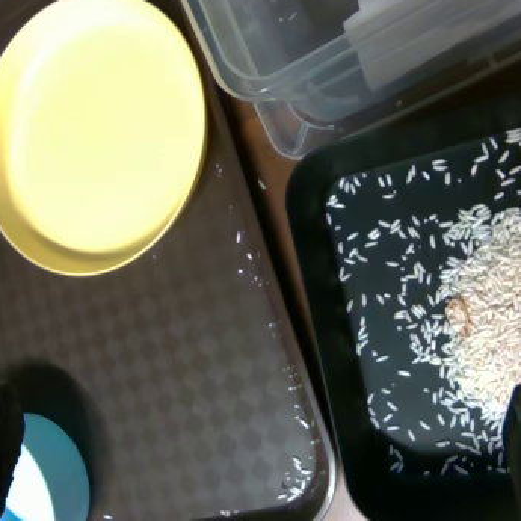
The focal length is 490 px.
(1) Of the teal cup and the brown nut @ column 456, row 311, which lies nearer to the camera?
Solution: The closer one is the brown nut.
